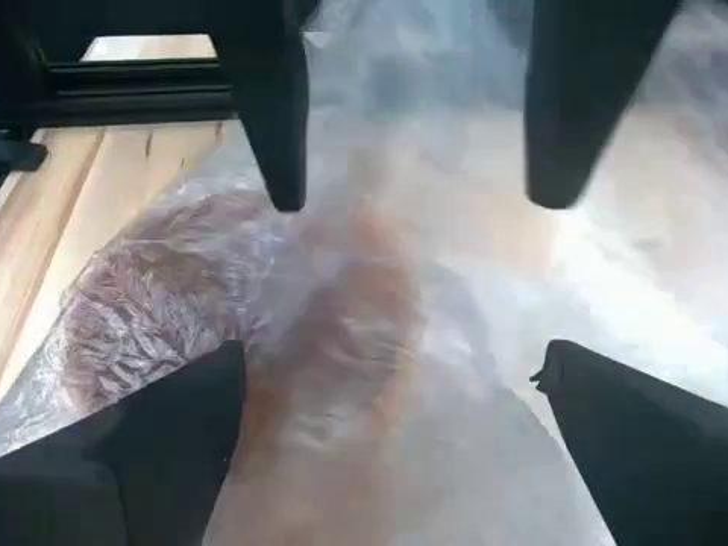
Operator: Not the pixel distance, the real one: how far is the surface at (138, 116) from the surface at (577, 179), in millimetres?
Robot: approx 358 mm
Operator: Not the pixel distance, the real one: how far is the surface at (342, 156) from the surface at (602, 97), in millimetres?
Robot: approx 264 mm
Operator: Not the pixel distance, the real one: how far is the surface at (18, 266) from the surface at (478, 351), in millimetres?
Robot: approx 246 mm
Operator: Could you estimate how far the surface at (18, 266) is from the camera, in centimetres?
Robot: That's 25.9 cm.
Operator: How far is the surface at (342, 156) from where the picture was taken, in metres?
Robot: The depth is 0.332 m.
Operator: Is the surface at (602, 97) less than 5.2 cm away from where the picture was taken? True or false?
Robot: False.
